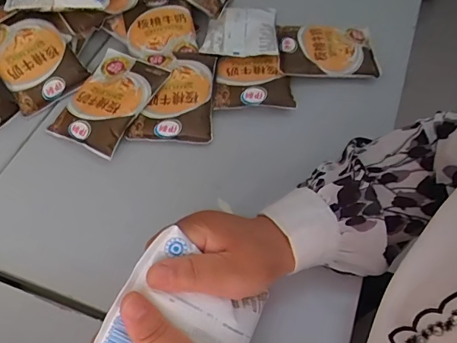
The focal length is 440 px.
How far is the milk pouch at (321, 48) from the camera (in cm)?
56.1
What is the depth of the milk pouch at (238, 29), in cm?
57.3
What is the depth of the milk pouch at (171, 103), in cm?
52.7
